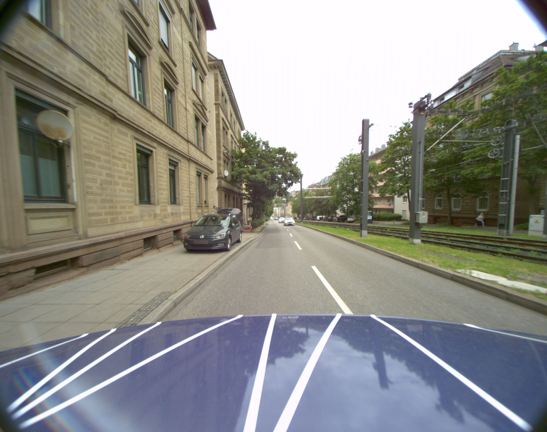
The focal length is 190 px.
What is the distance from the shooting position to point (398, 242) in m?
10.8

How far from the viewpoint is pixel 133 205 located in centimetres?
649

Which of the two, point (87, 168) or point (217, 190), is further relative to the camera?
point (217, 190)

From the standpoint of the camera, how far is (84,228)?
4.76 metres

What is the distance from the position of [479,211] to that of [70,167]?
110ft

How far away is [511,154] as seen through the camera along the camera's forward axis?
11.4m

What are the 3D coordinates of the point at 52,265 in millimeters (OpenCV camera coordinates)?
(-4635, 990, 4010)

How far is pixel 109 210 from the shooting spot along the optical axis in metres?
5.49

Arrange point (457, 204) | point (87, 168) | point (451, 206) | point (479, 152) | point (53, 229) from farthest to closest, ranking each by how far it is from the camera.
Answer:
point (457, 204) → point (451, 206) → point (479, 152) → point (87, 168) → point (53, 229)

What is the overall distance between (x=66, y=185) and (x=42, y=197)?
480 millimetres

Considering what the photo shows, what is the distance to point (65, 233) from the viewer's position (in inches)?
174

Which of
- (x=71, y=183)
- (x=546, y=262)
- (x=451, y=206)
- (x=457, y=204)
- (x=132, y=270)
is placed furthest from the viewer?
(x=457, y=204)

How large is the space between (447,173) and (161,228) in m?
26.6

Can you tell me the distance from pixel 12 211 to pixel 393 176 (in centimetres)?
3161

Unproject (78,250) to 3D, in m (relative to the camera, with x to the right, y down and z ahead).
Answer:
(-4.57, 0.75, 4.47)

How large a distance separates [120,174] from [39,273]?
3287 mm

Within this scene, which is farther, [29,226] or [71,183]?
[71,183]

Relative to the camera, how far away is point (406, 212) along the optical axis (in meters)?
38.6

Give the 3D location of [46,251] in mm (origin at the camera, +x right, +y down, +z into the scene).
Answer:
(-4715, 687, 3972)

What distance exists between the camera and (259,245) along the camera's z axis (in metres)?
11.6

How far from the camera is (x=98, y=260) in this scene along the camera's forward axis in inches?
200

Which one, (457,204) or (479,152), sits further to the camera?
(457,204)

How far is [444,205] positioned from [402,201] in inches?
525
